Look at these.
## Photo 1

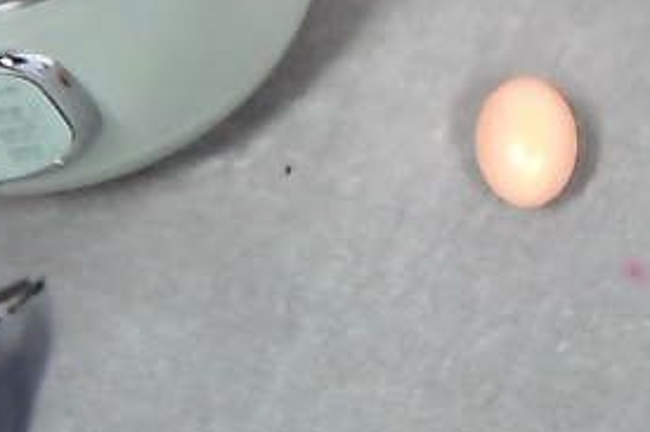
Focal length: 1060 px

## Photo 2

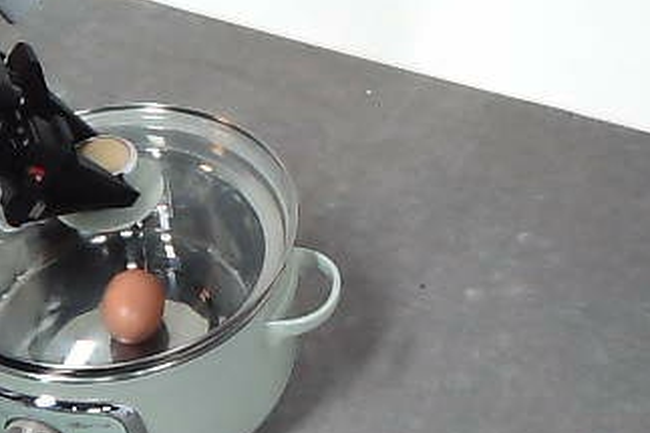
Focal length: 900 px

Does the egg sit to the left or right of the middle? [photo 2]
left
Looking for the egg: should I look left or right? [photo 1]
right
